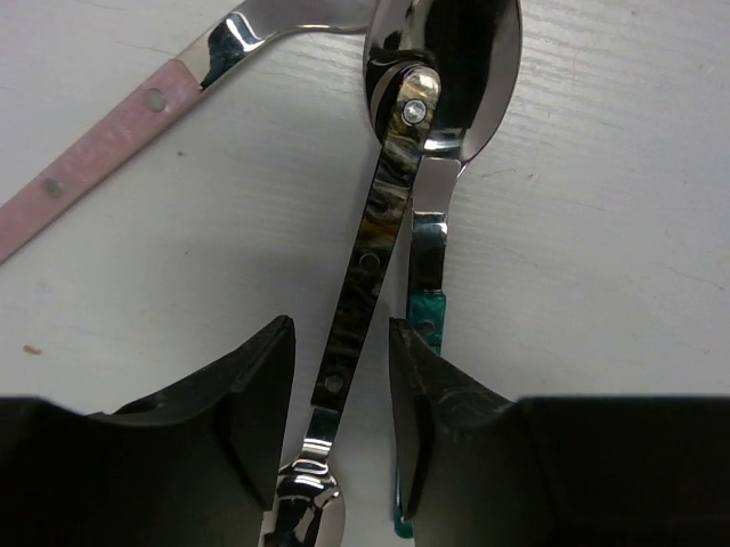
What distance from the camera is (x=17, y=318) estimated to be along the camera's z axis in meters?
0.17

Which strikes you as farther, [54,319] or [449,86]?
[54,319]

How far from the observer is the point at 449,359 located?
164mm

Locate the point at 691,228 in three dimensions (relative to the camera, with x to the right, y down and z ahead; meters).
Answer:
(0.109, -0.016, 0.144)

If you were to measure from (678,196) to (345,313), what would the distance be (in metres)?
0.11

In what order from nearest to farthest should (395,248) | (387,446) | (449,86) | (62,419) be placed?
(62,419) → (449,86) → (395,248) → (387,446)

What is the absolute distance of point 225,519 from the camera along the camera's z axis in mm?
76

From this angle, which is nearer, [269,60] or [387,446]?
[269,60]

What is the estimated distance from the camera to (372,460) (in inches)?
7.19

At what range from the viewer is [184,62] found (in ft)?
0.41

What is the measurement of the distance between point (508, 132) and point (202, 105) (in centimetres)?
9.4

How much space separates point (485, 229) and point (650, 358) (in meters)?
0.08

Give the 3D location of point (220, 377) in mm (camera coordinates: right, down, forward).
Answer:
(-28, 20, 91)

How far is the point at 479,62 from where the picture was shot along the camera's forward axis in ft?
0.40

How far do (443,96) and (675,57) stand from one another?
0.224ft

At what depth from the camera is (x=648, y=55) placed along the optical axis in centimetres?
12.7

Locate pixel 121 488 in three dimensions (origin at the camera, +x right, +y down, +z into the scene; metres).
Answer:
(-0.025, 0.023, 0.048)

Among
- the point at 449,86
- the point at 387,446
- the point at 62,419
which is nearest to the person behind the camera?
the point at 62,419

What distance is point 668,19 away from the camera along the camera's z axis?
12.3 centimetres

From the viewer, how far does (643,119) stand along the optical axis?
0.435ft

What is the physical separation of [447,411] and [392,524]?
0.15 m

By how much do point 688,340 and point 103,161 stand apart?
0.20 m
